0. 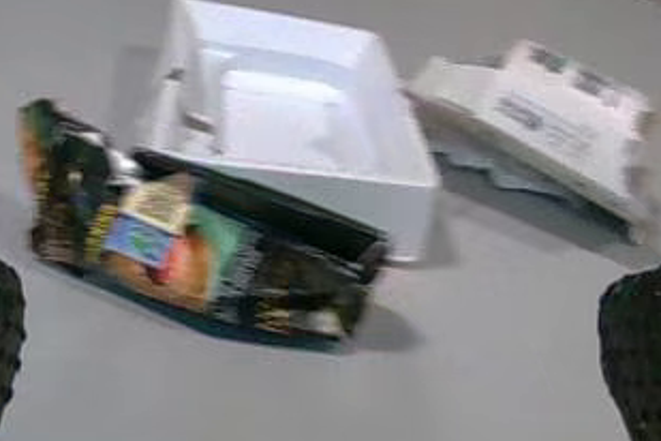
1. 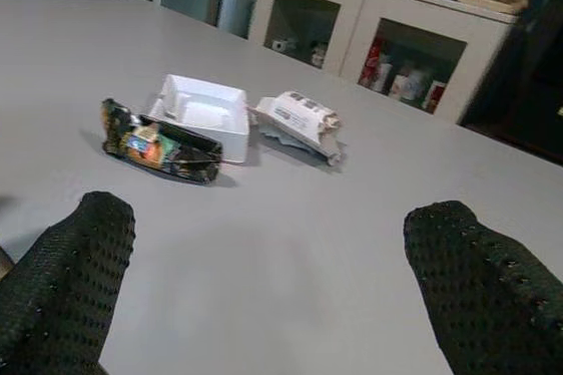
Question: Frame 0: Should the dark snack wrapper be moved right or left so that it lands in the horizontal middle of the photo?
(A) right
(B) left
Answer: (A) right

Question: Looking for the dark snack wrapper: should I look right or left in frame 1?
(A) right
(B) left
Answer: (B) left

